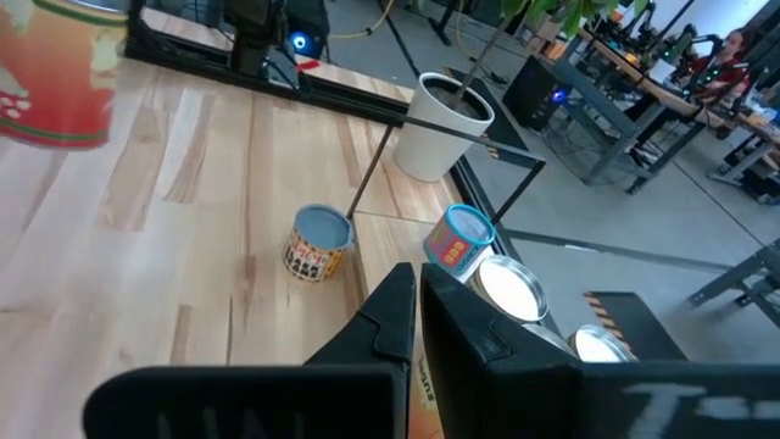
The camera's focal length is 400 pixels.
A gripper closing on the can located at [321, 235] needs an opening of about 5.8 cm.
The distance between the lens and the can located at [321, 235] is 41.0 cm.
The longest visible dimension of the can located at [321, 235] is 8.2 cm.
